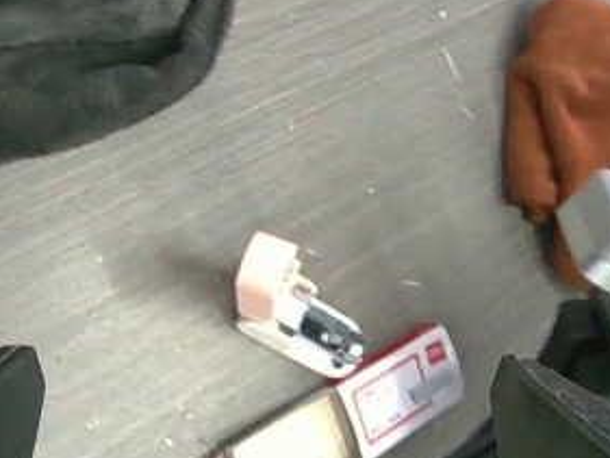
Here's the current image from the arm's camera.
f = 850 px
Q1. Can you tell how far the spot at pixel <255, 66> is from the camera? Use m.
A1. approximately 0.370 m

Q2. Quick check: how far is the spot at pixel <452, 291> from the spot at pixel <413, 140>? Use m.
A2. approximately 0.078 m

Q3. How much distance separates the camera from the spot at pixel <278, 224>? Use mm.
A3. approximately 372 mm

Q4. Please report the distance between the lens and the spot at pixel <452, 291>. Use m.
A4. approximately 0.427 m

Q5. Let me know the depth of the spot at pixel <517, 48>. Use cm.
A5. approximately 46.6 cm

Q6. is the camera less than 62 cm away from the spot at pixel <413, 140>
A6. yes

